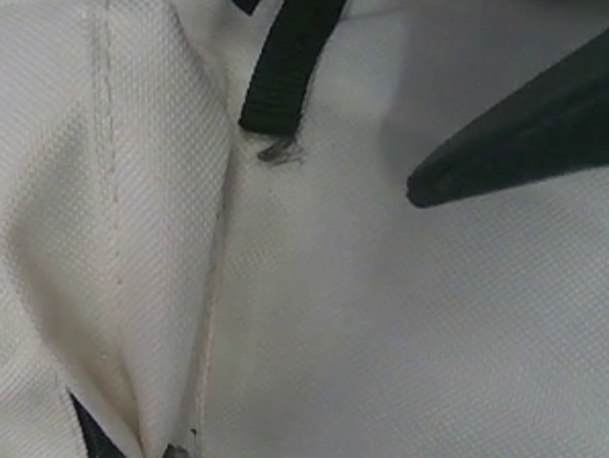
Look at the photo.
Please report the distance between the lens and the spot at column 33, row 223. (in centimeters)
12.0
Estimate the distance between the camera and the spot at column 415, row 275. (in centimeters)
14.9
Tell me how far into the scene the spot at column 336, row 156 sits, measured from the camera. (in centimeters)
15.2
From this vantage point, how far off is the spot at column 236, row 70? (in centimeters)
15.0
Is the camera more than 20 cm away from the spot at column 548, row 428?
no
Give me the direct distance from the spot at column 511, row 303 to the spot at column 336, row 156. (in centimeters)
4.1
